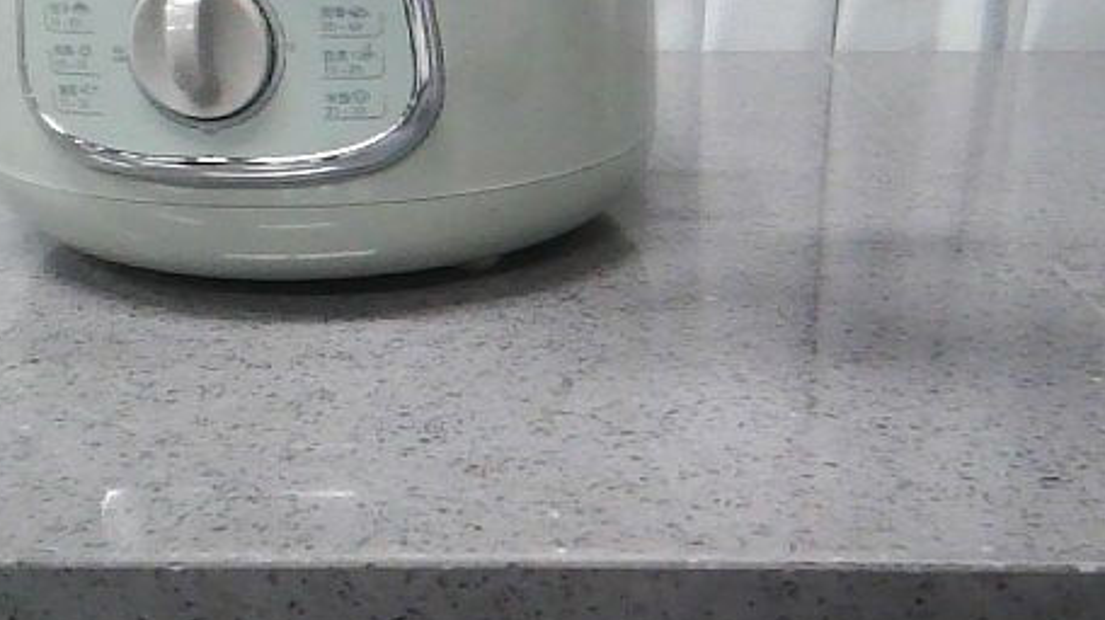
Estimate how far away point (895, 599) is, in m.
0.25
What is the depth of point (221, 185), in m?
0.35
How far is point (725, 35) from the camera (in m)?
0.83
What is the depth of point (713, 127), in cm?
85.3
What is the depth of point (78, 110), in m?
0.34
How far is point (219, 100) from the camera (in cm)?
32.8
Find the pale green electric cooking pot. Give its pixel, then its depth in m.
(260, 59), 0.325 m
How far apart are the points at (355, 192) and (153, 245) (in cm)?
6.6
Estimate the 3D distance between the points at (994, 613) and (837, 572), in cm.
3.6
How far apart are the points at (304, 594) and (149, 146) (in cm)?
15.4
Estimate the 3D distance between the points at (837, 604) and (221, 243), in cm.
21.0
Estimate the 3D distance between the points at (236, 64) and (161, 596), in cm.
15.1
